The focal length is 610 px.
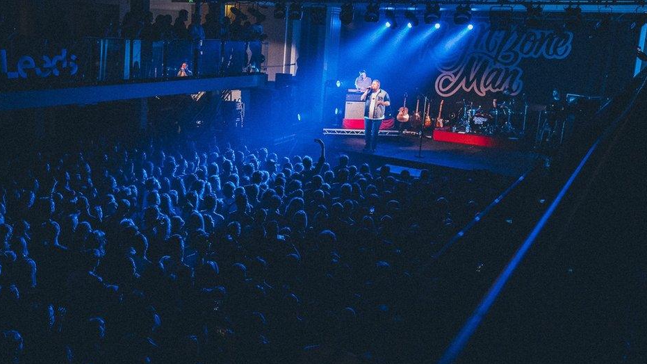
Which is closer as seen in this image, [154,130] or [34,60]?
[34,60]

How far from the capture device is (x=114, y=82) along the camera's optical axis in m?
11.4

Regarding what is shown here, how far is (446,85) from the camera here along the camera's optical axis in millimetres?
20086

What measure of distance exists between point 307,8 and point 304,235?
13155mm

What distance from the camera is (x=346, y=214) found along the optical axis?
796cm

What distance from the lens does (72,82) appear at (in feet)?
34.4

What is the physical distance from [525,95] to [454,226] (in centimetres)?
1250

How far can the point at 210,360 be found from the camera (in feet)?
15.4

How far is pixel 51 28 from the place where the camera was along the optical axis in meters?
10.5

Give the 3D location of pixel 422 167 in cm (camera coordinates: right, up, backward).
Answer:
(242, 35, -1485)

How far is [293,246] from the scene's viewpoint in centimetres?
641

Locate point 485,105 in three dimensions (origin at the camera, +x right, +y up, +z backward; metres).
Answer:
(5.16, 2.42, -19.40)

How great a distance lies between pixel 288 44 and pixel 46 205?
49.8 feet

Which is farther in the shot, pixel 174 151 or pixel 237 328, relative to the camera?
pixel 174 151

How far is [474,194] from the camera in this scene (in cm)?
948

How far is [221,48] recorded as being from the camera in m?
14.5

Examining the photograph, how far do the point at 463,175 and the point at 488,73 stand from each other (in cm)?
939

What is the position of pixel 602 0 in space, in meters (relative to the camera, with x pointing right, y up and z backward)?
(6.60, 4.31, -14.41)

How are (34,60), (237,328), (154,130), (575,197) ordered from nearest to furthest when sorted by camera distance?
(575,197) → (237,328) → (34,60) → (154,130)

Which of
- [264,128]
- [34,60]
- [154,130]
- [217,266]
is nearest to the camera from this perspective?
[217,266]

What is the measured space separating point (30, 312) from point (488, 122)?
1536 centimetres

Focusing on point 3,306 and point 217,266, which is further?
point 217,266

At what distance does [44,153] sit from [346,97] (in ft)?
35.8
